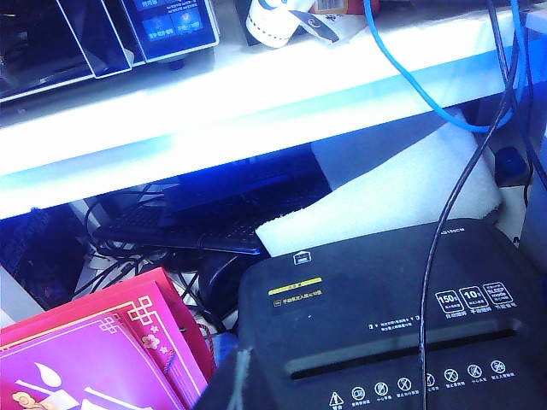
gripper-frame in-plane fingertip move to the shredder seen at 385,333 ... right by 11.4 centimeters; down by 23.9 centimeters
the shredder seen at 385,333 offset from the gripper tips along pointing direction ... 21.0 centimeters
